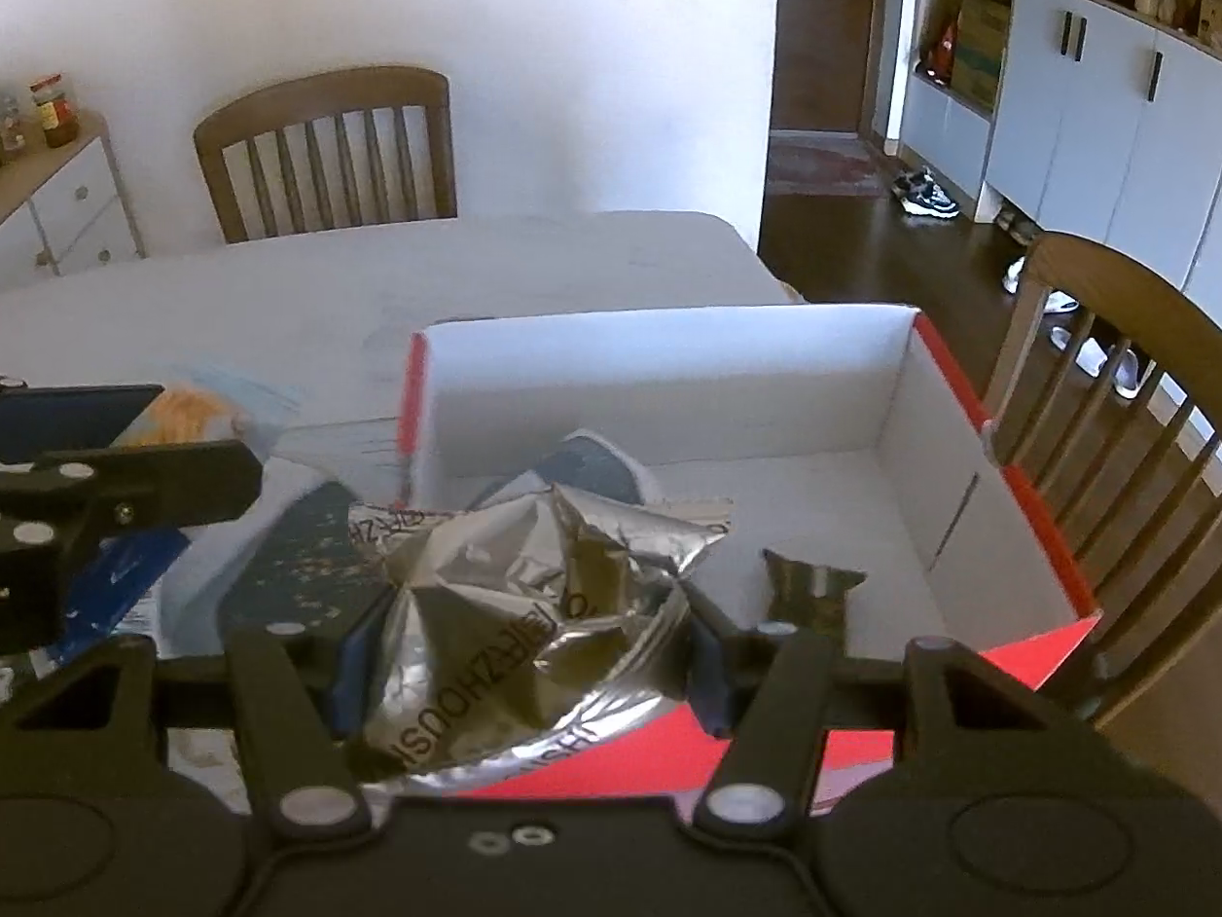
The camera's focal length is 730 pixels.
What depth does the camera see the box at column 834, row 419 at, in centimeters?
41.1 centimeters
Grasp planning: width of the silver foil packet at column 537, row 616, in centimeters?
4.9 centimeters
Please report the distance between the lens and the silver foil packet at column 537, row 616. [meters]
0.113 meters
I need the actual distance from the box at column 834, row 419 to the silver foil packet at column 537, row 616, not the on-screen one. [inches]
13.8 inches
